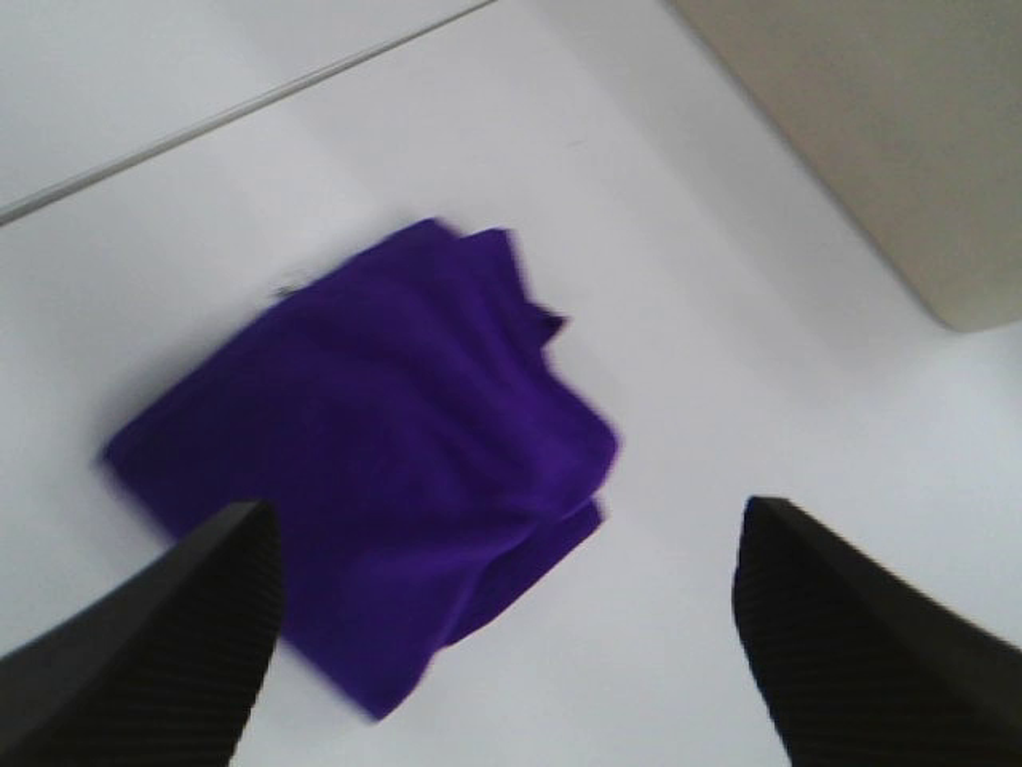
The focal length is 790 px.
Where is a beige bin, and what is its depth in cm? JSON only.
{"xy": [863, 130], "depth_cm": 44.4}
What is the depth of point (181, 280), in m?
0.320
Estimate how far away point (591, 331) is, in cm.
37.9
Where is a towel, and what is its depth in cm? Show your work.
Position in the image: (369, 464)
Opposite edges: (268, 309), (521, 595)
Apparent size = sqrt((521 - 268)**2 + (595 - 309)**2) = 382 px
Actual size ~ 15.6 cm
Distance = focal length * actual size / apparent size = 790 * 15.6 / 382 = 32.3 cm
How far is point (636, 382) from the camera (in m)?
0.378
